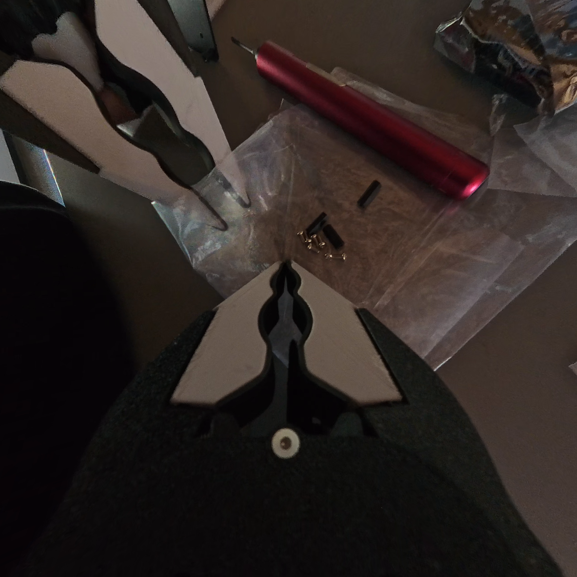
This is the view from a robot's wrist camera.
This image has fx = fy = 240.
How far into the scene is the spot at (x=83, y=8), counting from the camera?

approximately 10.5 centimetres

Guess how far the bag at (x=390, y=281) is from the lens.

approximately 13.9 centimetres

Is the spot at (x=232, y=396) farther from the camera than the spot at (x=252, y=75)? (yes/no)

no

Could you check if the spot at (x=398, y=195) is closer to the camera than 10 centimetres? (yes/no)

no

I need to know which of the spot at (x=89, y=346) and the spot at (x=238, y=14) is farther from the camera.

the spot at (x=238, y=14)

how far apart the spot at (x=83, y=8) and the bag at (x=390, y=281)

approximately 19.1 centimetres

